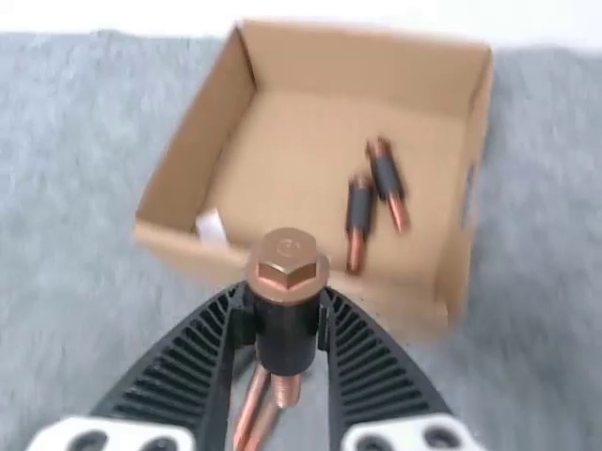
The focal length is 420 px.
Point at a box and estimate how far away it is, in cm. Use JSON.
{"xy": [266, 149], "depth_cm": 34.6}
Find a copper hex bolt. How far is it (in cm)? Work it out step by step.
Location: (386, 174)
Endpoints: (377, 188), (400, 181)
Size in pixels = sqrt((400 - 377)^2 + (188 - 181)^2) = 24 px
Real size ≈ 1.7 cm
Depth = focal length * real size / size in pixels = 420 * 1.7 / 24 = 29.8 cm
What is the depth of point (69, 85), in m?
0.407
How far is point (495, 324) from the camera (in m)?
0.269
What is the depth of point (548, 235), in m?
0.292
